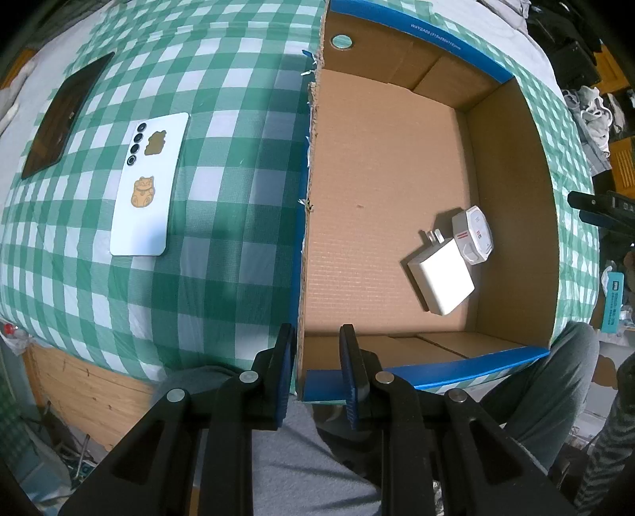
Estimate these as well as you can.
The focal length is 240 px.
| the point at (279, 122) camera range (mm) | 213 |
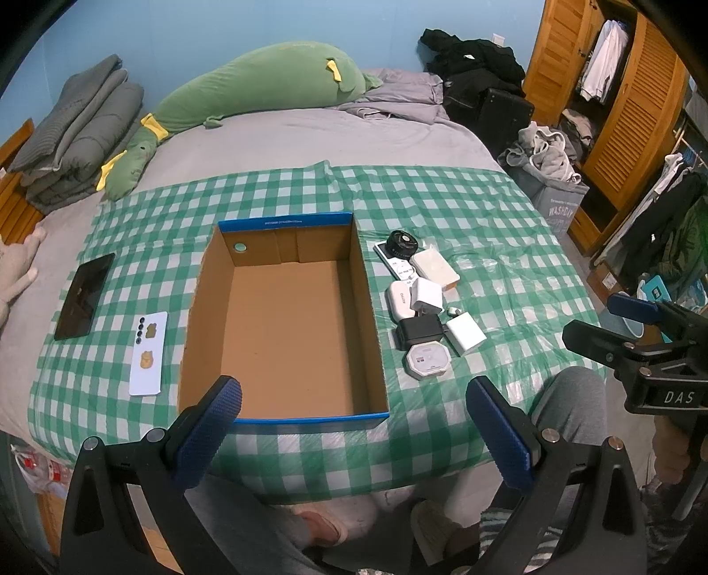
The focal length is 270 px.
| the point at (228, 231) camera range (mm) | 406 |
